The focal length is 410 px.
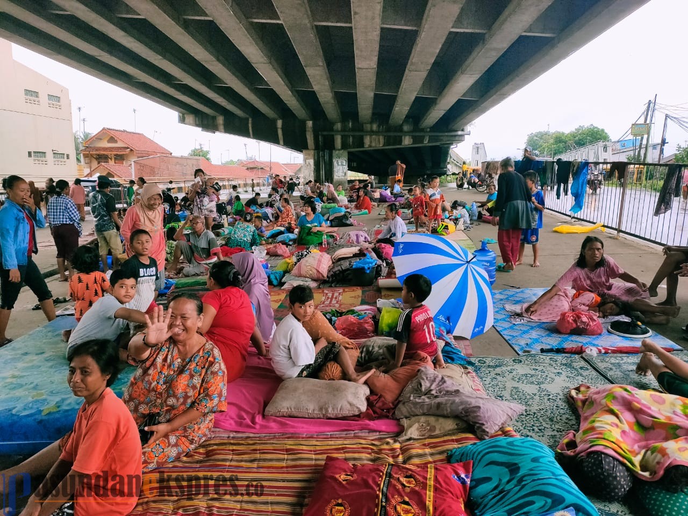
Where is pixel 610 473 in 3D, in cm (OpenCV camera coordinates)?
(147, 118, 228)

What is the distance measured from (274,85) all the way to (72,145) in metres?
22.2

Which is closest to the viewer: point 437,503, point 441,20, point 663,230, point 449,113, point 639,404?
point 437,503

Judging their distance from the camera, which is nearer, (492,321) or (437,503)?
(437,503)

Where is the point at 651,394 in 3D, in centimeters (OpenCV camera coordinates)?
(197, 87, 266)

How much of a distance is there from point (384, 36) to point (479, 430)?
10.7 metres

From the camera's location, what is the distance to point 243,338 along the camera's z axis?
11.6 feet

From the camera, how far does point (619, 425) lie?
100 inches

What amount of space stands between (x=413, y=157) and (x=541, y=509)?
32676 mm

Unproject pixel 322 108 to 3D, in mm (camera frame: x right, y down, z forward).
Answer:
(-967, -6821, 18906)

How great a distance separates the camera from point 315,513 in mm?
2020

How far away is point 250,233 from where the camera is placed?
28.7 ft

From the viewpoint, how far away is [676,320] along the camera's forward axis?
4781 millimetres

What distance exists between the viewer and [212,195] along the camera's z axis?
415 inches

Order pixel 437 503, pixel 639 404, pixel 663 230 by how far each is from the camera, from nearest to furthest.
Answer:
pixel 437 503 < pixel 639 404 < pixel 663 230

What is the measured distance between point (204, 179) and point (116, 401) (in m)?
9.08

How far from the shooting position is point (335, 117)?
65.4 ft

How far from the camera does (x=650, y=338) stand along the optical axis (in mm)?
4305

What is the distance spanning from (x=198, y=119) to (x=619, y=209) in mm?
18364

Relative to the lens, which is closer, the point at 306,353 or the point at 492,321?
the point at 306,353

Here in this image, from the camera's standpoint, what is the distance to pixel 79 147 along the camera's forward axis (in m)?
53.8

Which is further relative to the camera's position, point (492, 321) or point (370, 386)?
point (492, 321)

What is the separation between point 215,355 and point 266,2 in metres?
7.97
